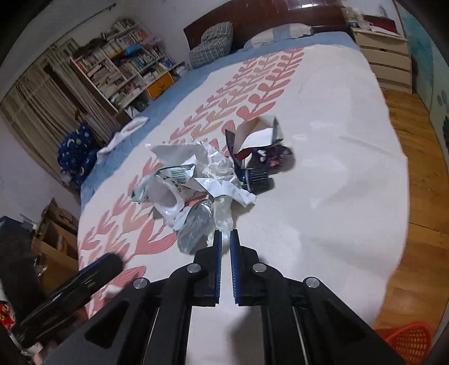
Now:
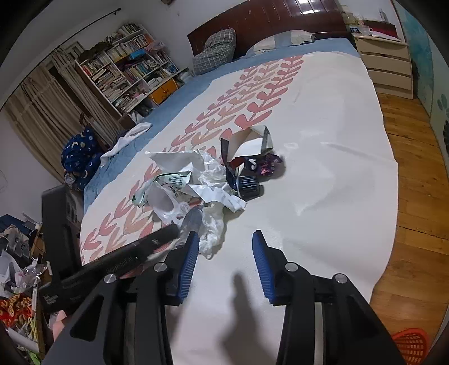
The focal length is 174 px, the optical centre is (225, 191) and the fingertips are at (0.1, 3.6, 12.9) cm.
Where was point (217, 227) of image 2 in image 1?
[227, 223]
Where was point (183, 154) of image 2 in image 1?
[186, 146]
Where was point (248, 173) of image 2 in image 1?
[256, 165]
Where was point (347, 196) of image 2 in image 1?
[360, 190]
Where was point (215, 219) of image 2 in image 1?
[225, 214]
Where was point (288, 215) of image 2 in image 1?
[302, 210]
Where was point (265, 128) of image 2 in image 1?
[274, 118]
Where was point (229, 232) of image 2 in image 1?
[240, 228]
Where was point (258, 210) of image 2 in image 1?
[270, 204]
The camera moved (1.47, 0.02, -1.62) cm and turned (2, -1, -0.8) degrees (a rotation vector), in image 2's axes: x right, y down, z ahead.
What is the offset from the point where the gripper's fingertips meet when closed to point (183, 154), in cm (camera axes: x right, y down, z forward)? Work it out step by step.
Same point in image 1: (186, 146)
Lens distortion: small
Without the rotation = (186, 146) rotated by (-2, 1, 0.8) degrees = (190, 152)
Parallax in x = 190 - 183 = 7 px, too small to triangulate
Depth by eye ≈ 29.2 cm
Right of the camera ≈ -7.3 cm
Down from the camera ≈ -6.4 cm
From the fingertips = (right, down, depth) - fingertips = (-7.3, -6.4, 29.2) - (0.1, 3.6, 12.9) = (-7.4, -10.0, 16.3) cm
Between the fingers? no
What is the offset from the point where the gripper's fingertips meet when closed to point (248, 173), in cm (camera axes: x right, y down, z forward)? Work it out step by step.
Same point in image 1: (256, 165)
Lens distortion: too large to triangulate
Depth by eye ≈ 25.0 cm
Right of the camera = (x - centre x) × depth / focal length = (248 - 225) × 25.0 / 174 = 3.3 cm
Down from the camera = (y - centre y) × depth / focal length = (173 - 191) × 25.0 / 174 = -2.6 cm
From the fingertips = (right, down, depth) - fingertips = (3.3, -2.6, 25.0) - (0.1, 3.6, 12.9) = (3.2, -6.2, 12.1) cm
Between the fingers? no
